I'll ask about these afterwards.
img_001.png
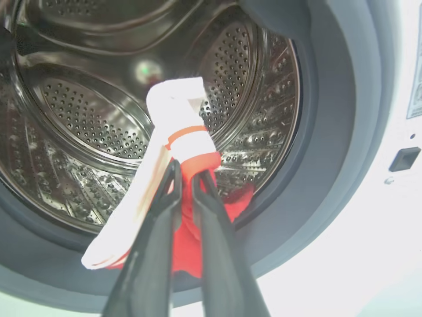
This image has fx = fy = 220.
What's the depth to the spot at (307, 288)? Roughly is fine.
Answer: Around 28 cm
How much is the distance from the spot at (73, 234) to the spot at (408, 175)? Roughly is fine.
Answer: Around 35 cm
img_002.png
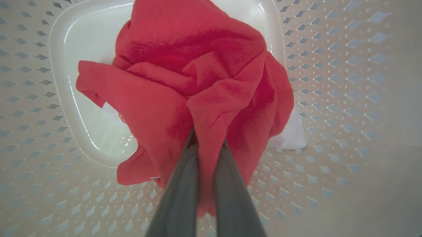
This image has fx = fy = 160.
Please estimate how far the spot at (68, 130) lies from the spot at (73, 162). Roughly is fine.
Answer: Around 4 cm
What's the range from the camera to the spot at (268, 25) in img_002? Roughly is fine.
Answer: Around 21 cm
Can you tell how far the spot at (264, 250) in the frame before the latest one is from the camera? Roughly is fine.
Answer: Around 24 cm
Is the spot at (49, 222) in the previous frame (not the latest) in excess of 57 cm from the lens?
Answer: No
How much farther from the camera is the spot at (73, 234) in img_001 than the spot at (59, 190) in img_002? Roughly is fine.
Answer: 10 cm
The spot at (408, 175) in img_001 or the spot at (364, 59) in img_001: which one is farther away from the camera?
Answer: The spot at (408, 175) in img_001
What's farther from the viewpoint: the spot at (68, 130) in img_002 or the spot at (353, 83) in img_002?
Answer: The spot at (68, 130) in img_002
